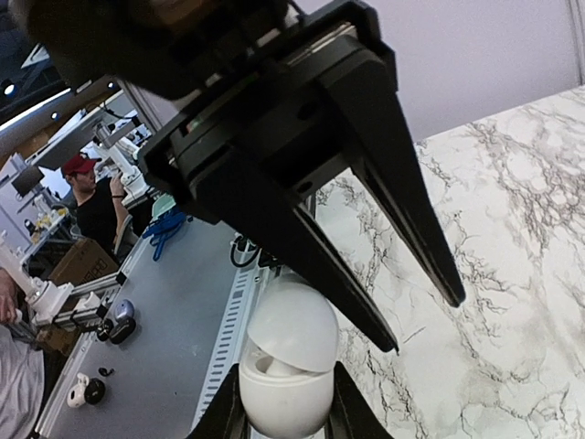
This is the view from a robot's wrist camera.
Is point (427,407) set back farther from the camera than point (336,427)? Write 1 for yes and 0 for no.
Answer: 1
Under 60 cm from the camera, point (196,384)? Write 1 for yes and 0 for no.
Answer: 1
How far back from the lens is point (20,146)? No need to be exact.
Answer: It's 357 cm away.
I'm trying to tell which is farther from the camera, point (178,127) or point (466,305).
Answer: Looks like point (466,305).
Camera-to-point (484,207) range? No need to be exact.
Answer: About 37 cm from the camera.
